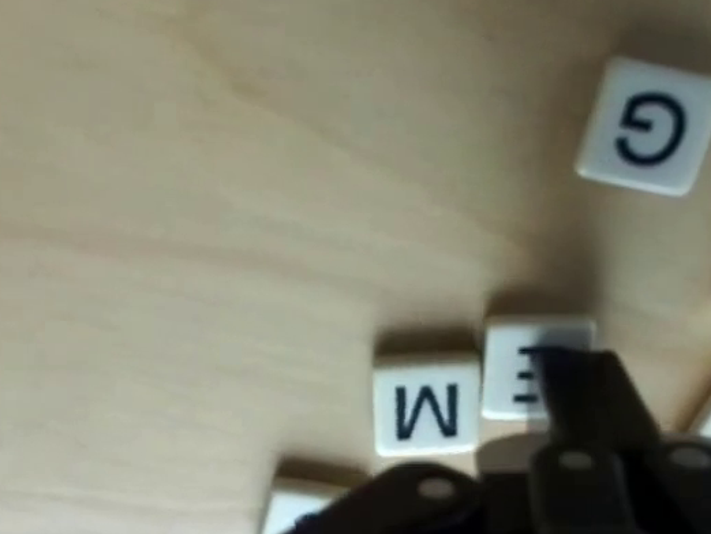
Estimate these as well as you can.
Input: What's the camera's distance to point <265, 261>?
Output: 161 mm.
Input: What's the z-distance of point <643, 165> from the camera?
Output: 152 mm.
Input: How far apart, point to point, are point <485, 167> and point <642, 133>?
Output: 24 mm.
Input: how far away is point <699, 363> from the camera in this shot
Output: 173 mm.
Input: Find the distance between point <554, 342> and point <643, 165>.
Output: 34 mm.
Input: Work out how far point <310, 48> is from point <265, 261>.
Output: 35 mm.
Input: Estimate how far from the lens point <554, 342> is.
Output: 168 mm.
